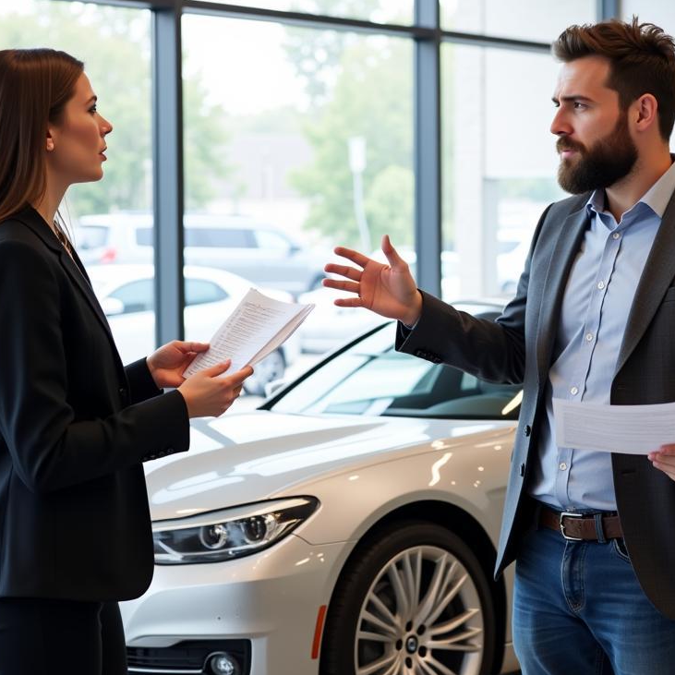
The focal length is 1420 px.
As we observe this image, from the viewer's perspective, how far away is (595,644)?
2.48 meters

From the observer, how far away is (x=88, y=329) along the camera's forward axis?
216cm

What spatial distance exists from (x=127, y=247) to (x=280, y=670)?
5.57 m

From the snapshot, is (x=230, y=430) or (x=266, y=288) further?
(x=266, y=288)

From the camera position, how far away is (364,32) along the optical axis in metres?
8.02

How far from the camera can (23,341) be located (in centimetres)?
204

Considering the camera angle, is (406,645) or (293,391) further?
(293,391)

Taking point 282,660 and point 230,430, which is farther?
point 230,430

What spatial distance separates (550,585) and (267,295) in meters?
0.72

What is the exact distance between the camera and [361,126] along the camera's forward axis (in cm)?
986

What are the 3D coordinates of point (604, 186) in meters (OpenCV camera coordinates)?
(0.46, -0.26, 2.41)

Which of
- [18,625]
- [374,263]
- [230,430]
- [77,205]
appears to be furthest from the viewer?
[77,205]

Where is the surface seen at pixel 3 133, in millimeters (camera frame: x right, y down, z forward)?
(-510, -312, 2177)

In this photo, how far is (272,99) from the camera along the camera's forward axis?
9.30m

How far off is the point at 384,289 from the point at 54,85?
2.27 feet

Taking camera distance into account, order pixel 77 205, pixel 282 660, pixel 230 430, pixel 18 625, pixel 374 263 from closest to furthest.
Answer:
1. pixel 18 625
2. pixel 374 263
3. pixel 282 660
4. pixel 230 430
5. pixel 77 205

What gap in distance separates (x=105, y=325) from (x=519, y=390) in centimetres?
238

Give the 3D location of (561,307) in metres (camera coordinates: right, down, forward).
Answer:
(0.39, -0.05, 2.48)

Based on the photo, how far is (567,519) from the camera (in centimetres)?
239

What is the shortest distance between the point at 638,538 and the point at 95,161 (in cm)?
107

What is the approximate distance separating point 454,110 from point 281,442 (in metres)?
5.79

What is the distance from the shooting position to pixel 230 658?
3559 mm

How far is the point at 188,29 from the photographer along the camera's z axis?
8335mm
